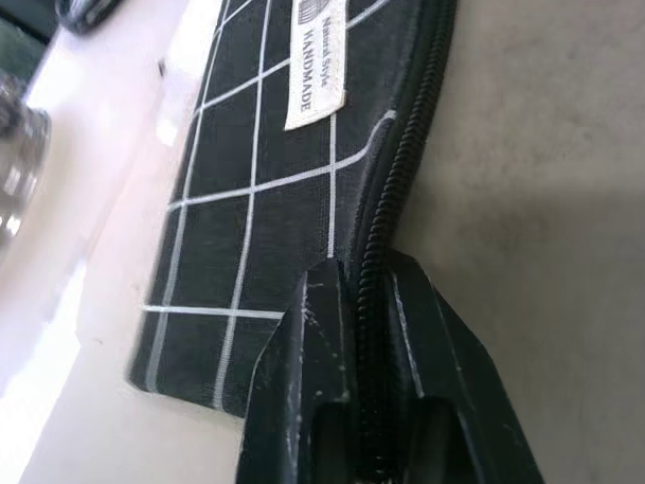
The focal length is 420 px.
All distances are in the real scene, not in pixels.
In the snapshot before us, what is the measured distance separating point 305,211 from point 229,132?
2.65 inches

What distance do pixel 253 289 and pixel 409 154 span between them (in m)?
0.067

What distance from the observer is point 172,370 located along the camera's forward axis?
0.149m

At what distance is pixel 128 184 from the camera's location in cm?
26.1

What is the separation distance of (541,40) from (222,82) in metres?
0.131

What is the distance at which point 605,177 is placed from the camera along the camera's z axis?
0.087 meters

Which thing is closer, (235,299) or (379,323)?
(379,323)

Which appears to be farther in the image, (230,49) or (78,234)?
(78,234)

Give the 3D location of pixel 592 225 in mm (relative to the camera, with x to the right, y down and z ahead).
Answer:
(55, -3, 85)

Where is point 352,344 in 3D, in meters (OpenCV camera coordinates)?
(0.004, 0.016, 0.063)

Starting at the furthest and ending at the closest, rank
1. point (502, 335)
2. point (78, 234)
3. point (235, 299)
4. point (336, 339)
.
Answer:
point (78, 234)
point (235, 299)
point (502, 335)
point (336, 339)

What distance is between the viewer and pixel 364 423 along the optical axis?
2.69 inches

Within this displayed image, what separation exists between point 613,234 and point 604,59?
0.041m

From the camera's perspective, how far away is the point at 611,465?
7.3 centimetres

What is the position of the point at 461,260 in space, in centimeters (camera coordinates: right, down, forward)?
(3.3, 0.4, 9.9)

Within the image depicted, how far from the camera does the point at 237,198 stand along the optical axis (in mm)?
150

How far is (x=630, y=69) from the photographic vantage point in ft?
0.295

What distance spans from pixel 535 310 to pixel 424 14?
73 mm

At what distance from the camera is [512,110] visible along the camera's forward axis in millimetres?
102

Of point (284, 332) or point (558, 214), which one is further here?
point (558, 214)

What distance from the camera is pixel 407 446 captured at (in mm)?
60

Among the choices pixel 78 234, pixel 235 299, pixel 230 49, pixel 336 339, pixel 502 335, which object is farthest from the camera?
pixel 78 234

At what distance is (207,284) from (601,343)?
0.385 ft
